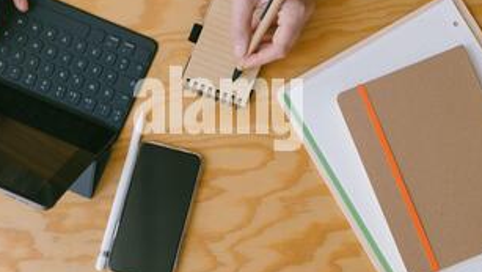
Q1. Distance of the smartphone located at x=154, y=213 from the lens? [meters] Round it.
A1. 1.12 meters

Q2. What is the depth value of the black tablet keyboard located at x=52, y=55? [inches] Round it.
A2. 44 inches

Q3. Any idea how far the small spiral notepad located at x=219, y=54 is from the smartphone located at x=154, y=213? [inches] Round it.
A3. 7 inches

